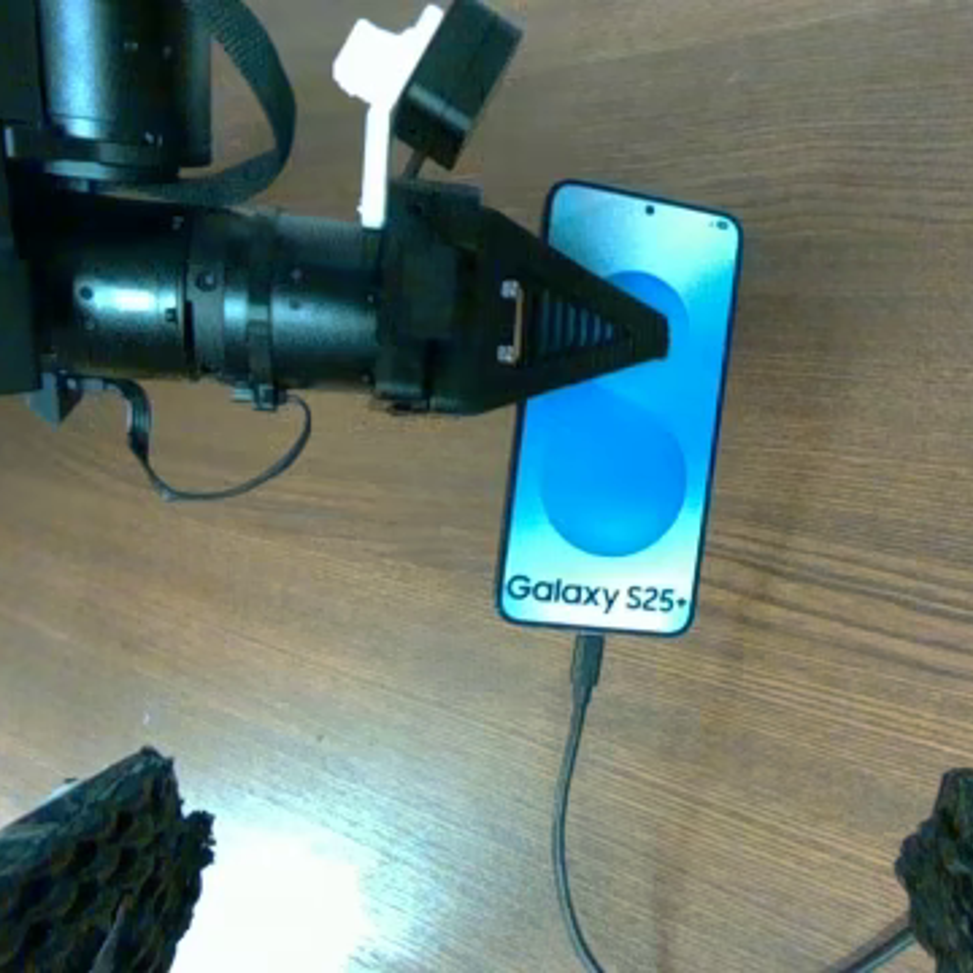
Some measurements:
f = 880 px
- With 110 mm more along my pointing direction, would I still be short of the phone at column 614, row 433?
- Yes.
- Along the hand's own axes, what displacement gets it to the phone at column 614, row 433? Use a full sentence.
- The hand-frame displacement from the fingertips to the phone at column 614, row 433 is 17 mm right, 43 mm down and 221 mm forward.
